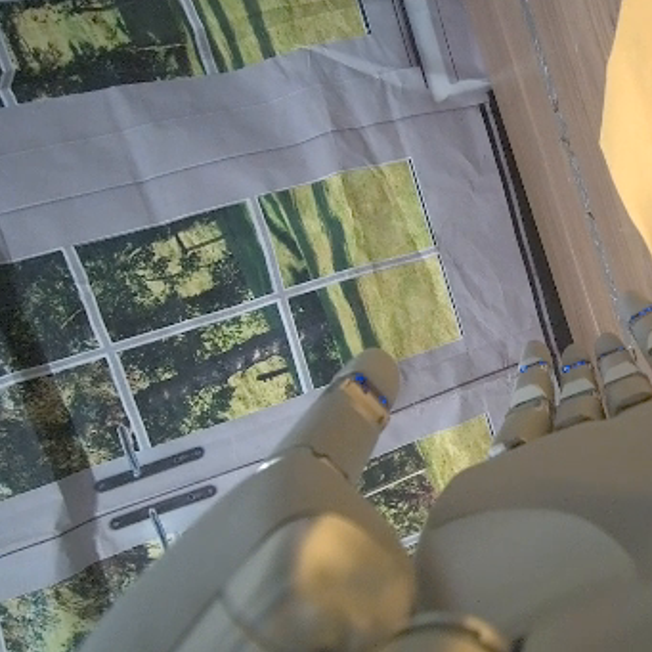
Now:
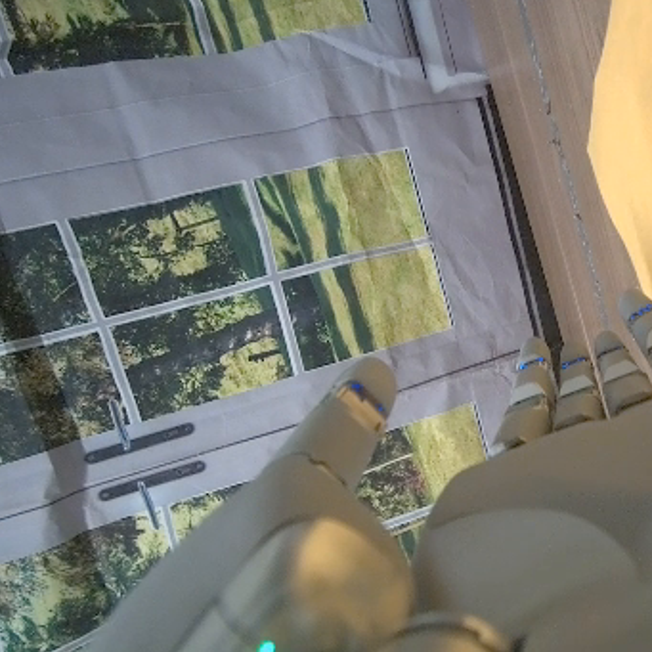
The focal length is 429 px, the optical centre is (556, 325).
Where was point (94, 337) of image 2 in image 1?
[102, 363]
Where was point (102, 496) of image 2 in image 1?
[113, 524]
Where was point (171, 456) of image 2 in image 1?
[181, 481]
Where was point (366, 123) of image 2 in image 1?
[369, 135]
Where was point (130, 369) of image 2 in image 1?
[139, 395]
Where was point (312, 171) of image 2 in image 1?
[316, 185]
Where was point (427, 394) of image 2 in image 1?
[439, 408]
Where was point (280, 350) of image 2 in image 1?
[288, 369]
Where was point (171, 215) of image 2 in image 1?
[176, 236]
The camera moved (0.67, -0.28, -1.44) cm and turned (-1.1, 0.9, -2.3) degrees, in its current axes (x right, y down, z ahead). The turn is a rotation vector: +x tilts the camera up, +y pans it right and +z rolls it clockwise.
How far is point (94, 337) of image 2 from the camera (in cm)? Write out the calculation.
Same point in image 1: (102, 363)
Lens distortion: small
With the camera's turn undone = (102, 363) rotated by (1.1, -0.9, 2.3) degrees = (87, 337)
Parallax in x = 87 - 94 = -7 px, too small to triangulate
Depth ≈ 50.2 cm
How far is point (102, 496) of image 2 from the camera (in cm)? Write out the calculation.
Same point in image 1: (113, 524)
Lens distortion: small, but non-square pixels can throw off triangulation
Depth ≈ 51.1 cm
